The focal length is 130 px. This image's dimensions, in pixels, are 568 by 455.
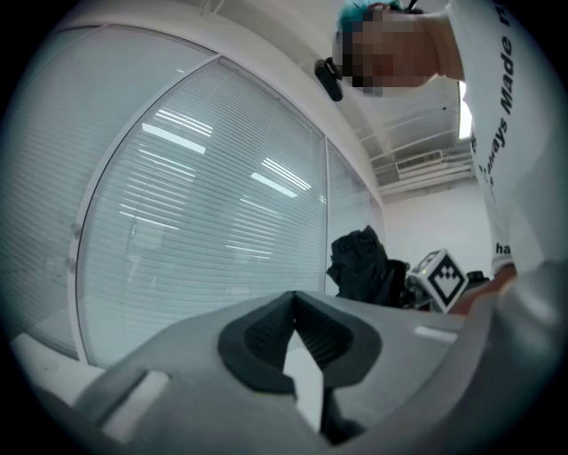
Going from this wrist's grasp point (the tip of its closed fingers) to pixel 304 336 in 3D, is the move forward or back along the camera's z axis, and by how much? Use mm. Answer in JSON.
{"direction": "back", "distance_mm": 23}

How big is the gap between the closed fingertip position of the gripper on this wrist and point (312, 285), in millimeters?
826

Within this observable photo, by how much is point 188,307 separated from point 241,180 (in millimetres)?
563

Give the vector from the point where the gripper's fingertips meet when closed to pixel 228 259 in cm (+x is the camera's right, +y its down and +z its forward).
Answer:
(-23.2, 7.9, 39.0)

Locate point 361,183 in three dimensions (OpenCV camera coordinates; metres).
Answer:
(1.274, -0.720, 1.999)

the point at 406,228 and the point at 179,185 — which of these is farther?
the point at 406,228

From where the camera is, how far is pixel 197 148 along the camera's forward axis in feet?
1.489

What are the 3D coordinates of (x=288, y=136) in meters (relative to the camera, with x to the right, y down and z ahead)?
(0.028, -0.664, 0.876)

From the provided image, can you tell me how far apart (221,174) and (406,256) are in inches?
142.76

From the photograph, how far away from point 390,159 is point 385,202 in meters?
1.155

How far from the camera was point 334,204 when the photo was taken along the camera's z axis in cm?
120.6

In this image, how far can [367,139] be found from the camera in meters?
2.504

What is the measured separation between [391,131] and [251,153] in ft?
11.203

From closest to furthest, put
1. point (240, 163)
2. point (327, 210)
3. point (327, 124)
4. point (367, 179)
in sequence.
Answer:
1. point (240, 163)
2. point (327, 210)
3. point (327, 124)
4. point (367, 179)

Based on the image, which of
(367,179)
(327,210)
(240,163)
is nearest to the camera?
(240,163)

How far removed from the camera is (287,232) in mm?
748

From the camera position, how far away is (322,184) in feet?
3.543

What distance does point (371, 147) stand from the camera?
2668 millimetres

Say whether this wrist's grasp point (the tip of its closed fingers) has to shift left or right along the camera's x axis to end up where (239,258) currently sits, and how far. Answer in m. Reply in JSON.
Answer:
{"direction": "left", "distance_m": 0.198}

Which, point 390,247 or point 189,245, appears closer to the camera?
point 189,245

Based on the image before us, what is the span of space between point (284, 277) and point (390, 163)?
4106 millimetres

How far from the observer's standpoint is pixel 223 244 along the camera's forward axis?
0.494 metres

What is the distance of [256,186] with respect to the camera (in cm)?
63.9

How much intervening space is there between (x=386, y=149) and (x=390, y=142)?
222 mm

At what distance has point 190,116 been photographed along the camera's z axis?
0.428m

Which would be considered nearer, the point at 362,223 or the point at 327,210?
the point at 327,210

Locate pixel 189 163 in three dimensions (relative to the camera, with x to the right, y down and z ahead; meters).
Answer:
(-0.375, -0.246, 0.432)
